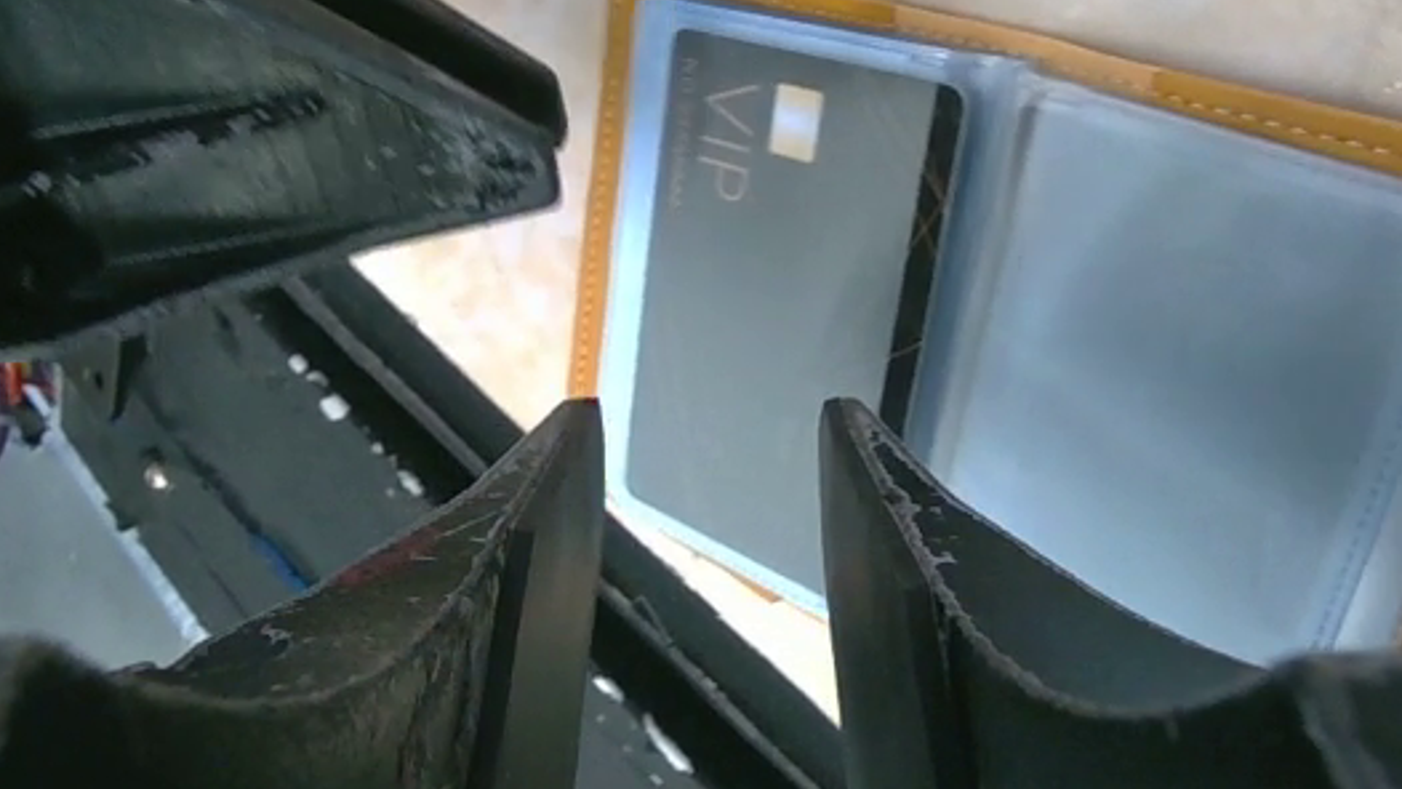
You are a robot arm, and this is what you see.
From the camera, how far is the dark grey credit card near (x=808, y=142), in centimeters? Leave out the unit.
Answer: 17.7
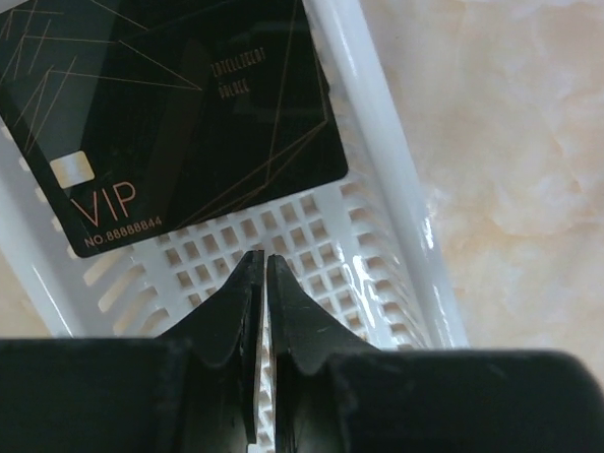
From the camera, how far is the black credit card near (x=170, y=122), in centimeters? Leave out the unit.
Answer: 12.6
